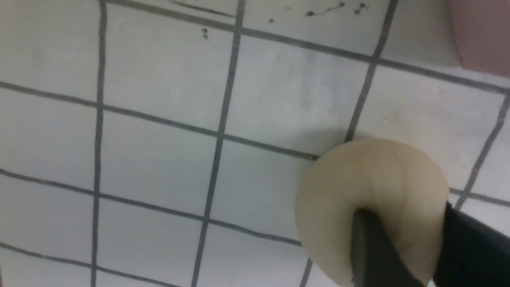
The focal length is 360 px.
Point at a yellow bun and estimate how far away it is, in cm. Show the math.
Position in the image: (374, 174)
Edges: (295, 212), (444, 212)
Apparent size = 444 - 295 = 149 px
True size ≈ 4.9 cm
Distance from the camera = focal length * true size / apparent size = 360 * 4.9 / 149 = 11.8 cm
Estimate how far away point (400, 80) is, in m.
0.127
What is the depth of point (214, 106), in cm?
13.8
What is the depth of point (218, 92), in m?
0.136
